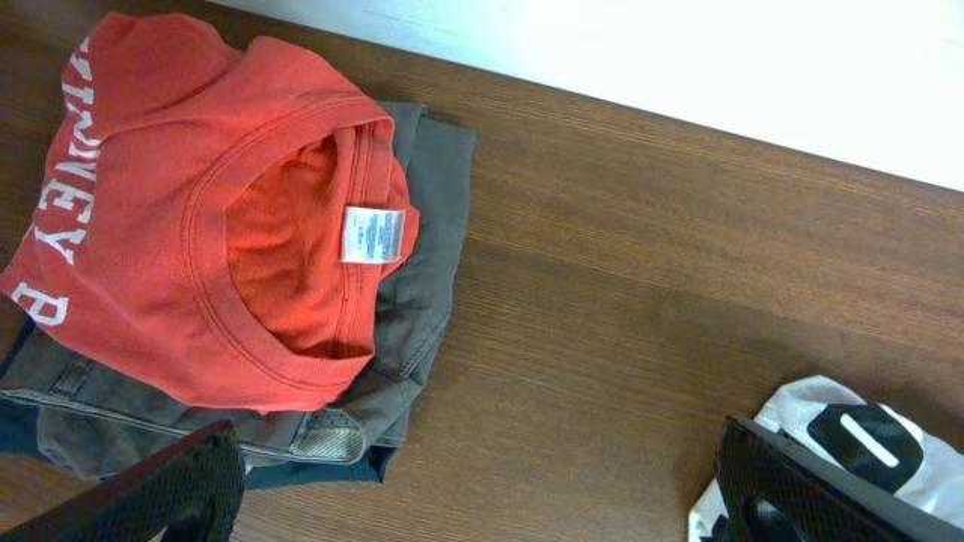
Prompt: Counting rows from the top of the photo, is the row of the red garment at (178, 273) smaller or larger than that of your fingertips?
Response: smaller

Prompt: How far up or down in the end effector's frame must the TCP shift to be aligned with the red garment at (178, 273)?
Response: down by 5.1 cm

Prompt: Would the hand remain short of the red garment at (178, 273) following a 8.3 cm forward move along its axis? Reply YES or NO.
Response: YES

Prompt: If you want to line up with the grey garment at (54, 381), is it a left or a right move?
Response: left

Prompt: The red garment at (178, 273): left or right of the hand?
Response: left

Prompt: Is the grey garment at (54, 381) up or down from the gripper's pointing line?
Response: down

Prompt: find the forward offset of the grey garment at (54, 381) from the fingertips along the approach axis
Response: 15.5 cm

